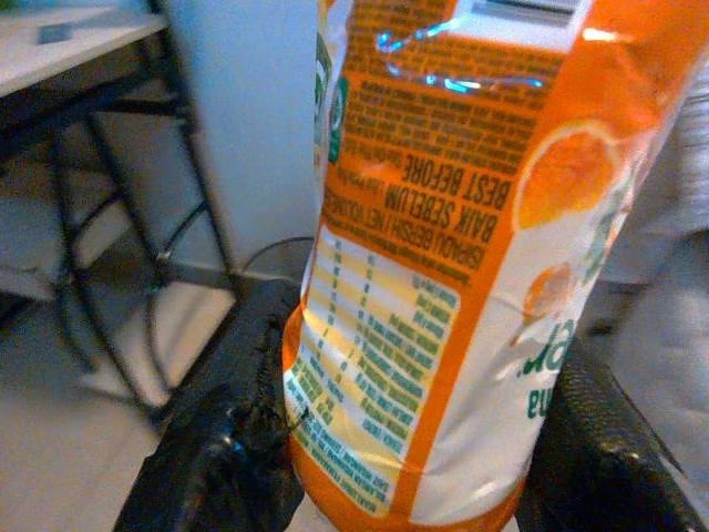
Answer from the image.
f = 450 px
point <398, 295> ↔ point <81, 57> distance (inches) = 27.4
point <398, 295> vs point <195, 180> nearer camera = point <398, 295>
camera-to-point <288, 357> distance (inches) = 2.6
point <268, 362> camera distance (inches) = 2.6
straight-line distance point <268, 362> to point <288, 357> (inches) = 0.1
